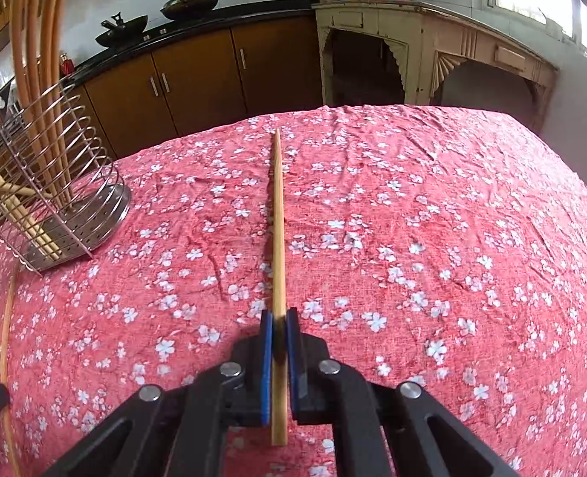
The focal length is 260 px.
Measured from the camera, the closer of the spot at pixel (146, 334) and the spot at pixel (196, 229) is the spot at pixel (146, 334).
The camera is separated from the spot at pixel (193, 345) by 121 mm.
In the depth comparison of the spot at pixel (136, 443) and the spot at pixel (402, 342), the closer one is the spot at pixel (136, 443).
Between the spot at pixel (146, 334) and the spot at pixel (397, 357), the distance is 135 mm.
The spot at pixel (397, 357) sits 111 mm from the camera.
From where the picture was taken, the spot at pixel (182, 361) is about 115 mm away.
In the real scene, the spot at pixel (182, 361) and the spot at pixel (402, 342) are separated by 112 mm, point to point.
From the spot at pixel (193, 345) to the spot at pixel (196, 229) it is 84 mm.
